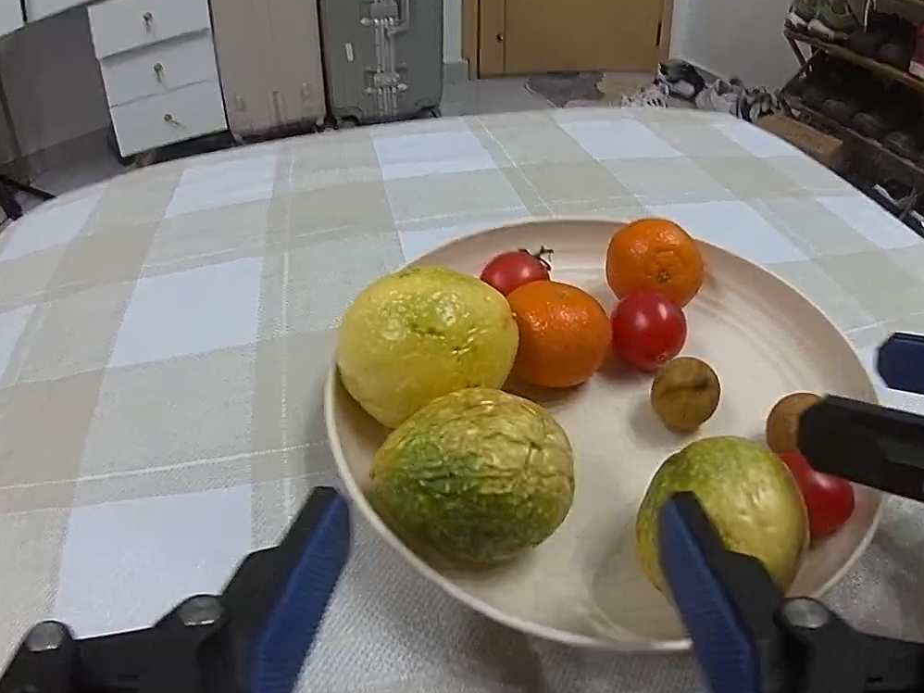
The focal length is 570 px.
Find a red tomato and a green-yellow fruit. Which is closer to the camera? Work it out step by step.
Red tomato: pixel (648, 325), depth ≈ 20.1 cm
Green-yellow fruit: pixel (427, 333), depth ≈ 15.5 cm
Compare the depths: 15.5 < 20.1
Closer to the camera: green-yellow fruit
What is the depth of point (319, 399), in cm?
20.6
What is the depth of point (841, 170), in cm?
140.7
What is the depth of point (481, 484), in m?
0.126
